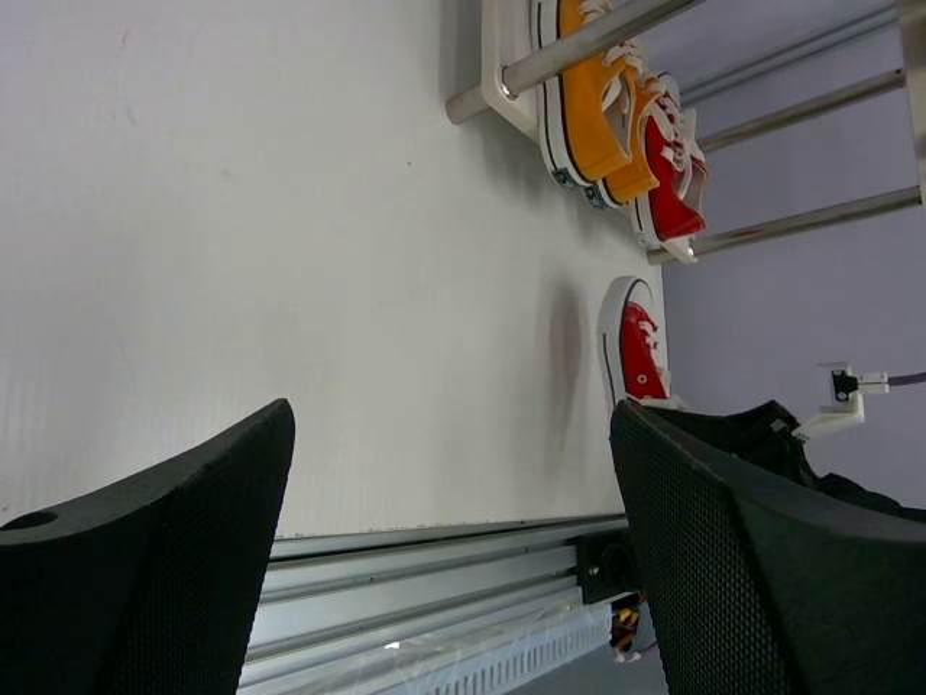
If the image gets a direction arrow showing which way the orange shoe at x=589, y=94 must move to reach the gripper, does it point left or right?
Left.

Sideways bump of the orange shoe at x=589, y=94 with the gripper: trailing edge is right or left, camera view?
Left.

